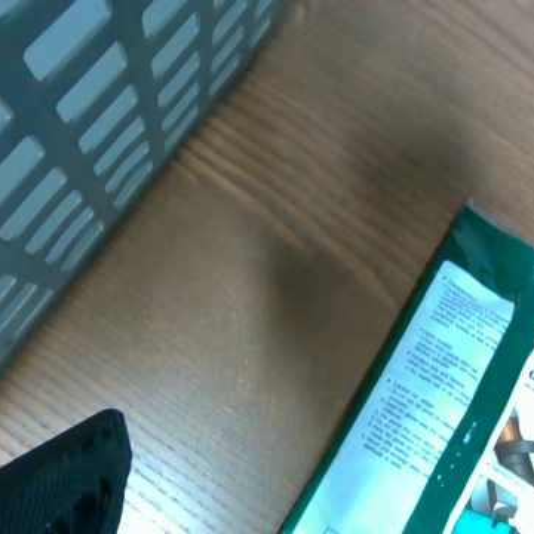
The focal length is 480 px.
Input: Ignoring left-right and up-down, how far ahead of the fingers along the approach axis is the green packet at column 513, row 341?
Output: The green packet at column 513, row 341: 0.162 m.
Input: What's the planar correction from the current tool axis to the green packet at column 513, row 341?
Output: Shift 0.106 m to the right and 0.090 m down.
